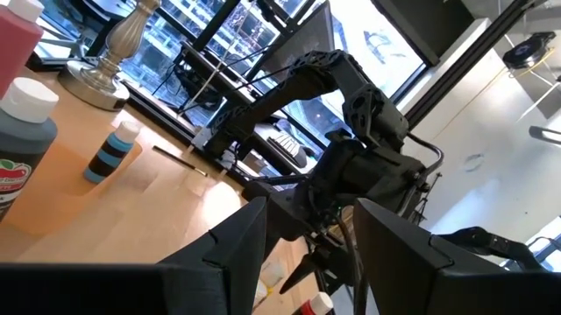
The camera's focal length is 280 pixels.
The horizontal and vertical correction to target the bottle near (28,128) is 201 mm left and 6 mm up.
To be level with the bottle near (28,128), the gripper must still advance 108 mm.
